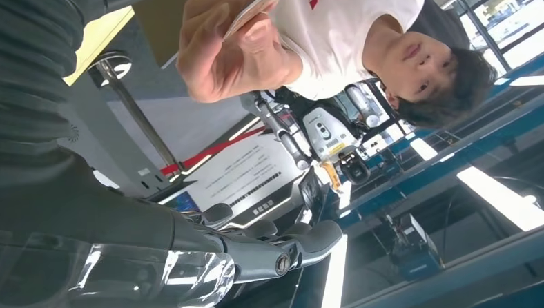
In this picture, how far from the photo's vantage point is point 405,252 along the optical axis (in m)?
1.707

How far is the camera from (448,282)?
5.626 ft

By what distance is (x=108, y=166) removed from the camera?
148.0 cm

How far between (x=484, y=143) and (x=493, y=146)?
6.8 cm

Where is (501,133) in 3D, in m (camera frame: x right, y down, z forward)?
(1.971, -0.175, 2.549)

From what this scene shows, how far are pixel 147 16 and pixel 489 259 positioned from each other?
2042 mm

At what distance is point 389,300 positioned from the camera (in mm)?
1812

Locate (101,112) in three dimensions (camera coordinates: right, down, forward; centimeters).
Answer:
(-95.3, -22.9, 163.8)

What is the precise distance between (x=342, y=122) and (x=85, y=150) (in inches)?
58.58

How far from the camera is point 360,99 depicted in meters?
1.846

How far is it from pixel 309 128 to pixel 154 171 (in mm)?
987

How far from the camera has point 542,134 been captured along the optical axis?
250.6 centimetres

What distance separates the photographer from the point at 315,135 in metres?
1.931

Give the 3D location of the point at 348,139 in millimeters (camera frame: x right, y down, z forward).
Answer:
(475, -92, 1860)

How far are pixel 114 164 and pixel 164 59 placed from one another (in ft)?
4.275

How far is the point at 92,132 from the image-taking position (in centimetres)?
150.3

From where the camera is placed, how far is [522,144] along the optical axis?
2.555 metres
